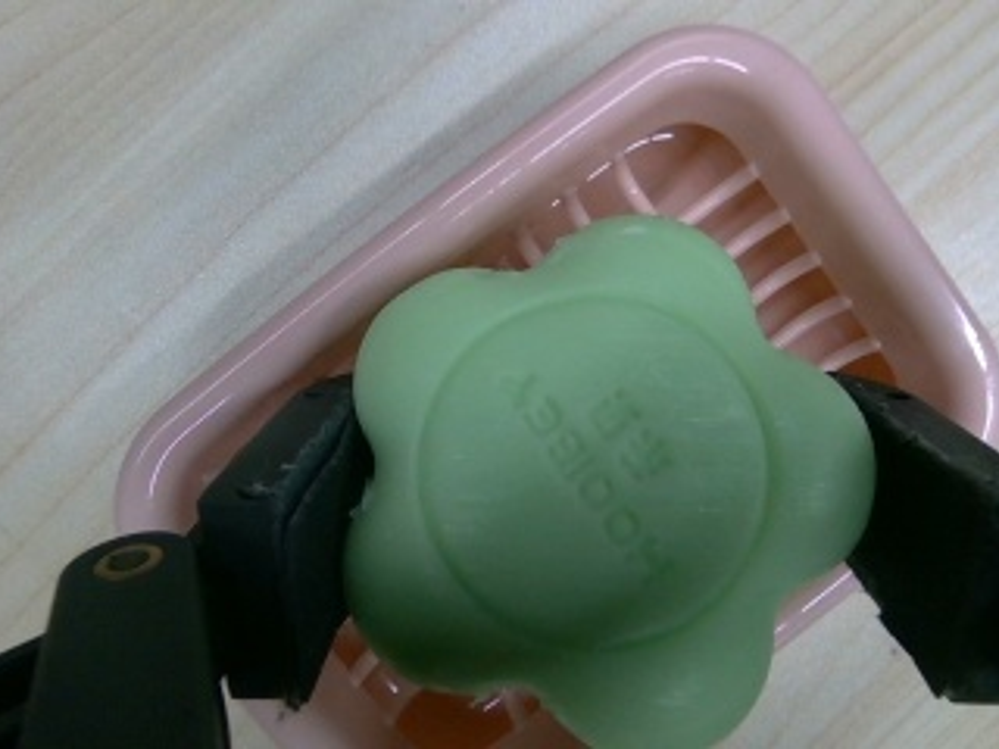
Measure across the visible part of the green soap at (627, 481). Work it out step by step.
Actual size ≈ 5.6 cm
Edge pixels: (377, 468), (869, 494)
Size in the image = √((869 − 377)² + (494 − 468)²) = 493 px
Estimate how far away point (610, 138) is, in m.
0.100
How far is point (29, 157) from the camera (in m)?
0.121
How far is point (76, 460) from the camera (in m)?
0.126
